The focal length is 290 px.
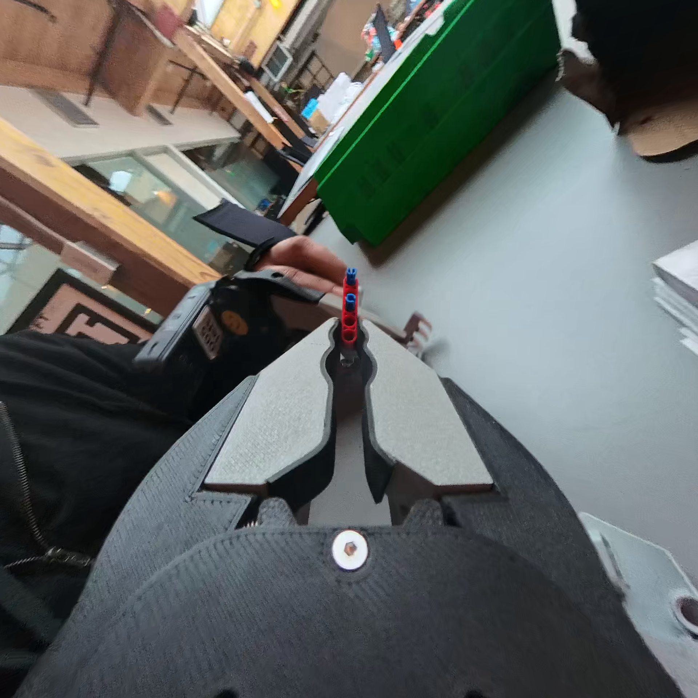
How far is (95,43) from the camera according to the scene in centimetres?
349.9

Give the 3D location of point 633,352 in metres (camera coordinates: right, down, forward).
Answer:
(0.117, 0.001, 0.120)

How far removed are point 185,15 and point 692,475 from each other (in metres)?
6.003

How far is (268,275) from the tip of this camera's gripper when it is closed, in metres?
0.091

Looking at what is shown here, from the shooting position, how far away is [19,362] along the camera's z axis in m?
0.312

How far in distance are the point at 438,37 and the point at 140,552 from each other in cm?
62.6

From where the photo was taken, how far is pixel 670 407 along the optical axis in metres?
0.103

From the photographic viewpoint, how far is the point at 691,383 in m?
0.103

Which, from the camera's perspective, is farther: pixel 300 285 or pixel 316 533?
pixel 300 285

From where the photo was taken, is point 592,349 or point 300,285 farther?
point 300,285

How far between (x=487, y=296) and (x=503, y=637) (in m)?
0.187

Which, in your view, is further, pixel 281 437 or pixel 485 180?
pixel 485 180

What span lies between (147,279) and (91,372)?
0.688 metres

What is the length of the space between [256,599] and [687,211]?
0.713ft

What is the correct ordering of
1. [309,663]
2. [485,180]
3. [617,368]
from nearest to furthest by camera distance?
1. [309,663]
2. [617,368]
3. [485,180]

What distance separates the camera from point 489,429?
7.8cm

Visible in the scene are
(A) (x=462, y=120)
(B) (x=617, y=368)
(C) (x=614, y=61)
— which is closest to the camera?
(B) (x=617, y=368)

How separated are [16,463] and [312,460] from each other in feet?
1.166

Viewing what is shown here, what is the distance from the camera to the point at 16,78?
2845 mm

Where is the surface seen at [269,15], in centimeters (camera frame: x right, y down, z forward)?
(-133.5, -561.2, 492.2)

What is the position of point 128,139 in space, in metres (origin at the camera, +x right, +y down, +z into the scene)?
(-2.762, -2.621, 3.662)

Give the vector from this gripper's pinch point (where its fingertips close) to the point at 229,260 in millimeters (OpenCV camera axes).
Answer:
(-1824, -1329, 4309)

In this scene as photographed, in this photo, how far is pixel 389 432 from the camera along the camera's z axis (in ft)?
0.251

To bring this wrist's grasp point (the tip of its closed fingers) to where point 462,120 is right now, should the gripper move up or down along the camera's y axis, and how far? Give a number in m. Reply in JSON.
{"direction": "up", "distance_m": 0.232}

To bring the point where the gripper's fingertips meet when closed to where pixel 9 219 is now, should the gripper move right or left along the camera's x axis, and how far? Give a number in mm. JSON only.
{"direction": "left", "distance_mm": 899}

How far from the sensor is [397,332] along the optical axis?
0.203 meters

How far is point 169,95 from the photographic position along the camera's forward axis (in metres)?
4.851
